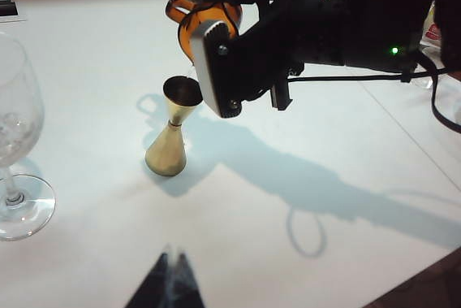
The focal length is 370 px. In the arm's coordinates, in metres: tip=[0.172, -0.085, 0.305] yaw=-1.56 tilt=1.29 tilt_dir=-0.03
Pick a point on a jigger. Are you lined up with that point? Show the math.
Jigger: pixel (165, 158)
Spot straight below the gripper: below the picture
Offset right in the picture ≈ -0.003 m
Offset up in the picture ≈ 0.234 m
Picture right, in the arm's axes = (cos(yaw), sin(yaw)) = (cos(-1.56), sin(-1.56)) = (0.011, -1.000)
Picture up, in the arm's axes = (-sin(yaw), cos(yaw)) = (1.000, 0.011)
Move = offset right · picture right + offset up · picture up = -0.003 · (0.011, -1.000) + 0.234 · (1.000, 0.011) = (0.234, 0.006) m
Target = tip + move = (0.172, -0.085) + (0.234, 0.006) = (0.406, -0.079) m
Length of the move = √(0.234² + 0.006²) = 0.234 m
Lined up (within 0.02 m)? 0.234 ≥ 0.02, so no
